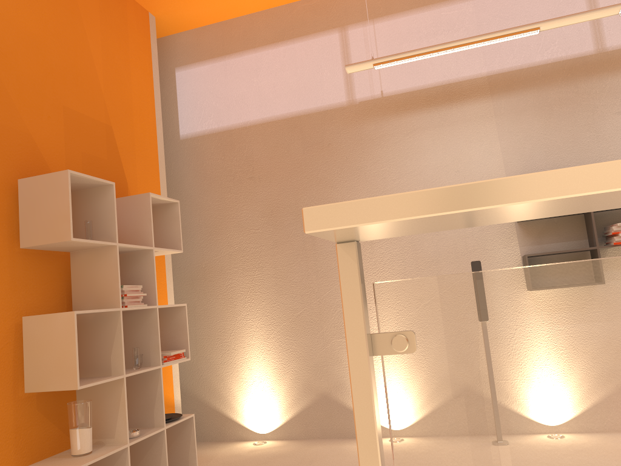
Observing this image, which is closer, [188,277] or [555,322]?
[555,322]

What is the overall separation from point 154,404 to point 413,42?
3485 millimetres

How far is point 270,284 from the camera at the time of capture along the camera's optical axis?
473 centimetres

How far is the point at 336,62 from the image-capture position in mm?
4737

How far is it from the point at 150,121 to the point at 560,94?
11.0ft

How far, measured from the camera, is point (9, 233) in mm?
3049

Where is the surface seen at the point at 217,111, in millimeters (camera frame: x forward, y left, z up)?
(5039, 872, 1134)

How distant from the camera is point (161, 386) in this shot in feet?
11.7

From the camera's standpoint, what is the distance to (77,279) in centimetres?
338

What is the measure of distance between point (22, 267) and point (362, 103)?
9.57ft

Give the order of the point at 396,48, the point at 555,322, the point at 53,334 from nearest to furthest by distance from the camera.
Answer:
the point at 555,322, the point at 53,334, the point at 396,48

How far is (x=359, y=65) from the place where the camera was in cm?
397

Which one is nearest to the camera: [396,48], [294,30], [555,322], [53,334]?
[555,322]

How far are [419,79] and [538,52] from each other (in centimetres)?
94

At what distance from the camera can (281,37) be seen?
4913 mm

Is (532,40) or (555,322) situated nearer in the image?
(555,322)

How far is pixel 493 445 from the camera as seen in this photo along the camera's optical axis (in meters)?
0.70

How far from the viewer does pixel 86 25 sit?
13.0 ft

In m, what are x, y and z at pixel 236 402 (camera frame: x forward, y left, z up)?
(4.72, 0.65, -1.49)

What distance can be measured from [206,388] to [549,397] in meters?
4.47

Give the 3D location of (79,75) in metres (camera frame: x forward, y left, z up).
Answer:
(3.81, 1.63, 1.11)

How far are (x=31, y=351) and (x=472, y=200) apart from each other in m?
3.02

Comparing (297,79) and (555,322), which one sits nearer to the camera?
(555,322)
